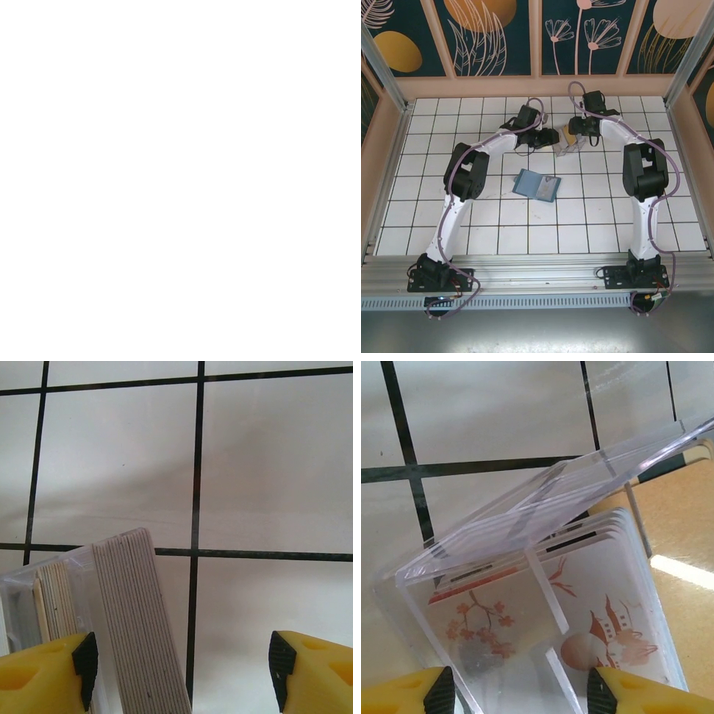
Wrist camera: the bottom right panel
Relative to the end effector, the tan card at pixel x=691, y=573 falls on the right.
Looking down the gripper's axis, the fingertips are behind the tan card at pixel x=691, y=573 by 14 mm.
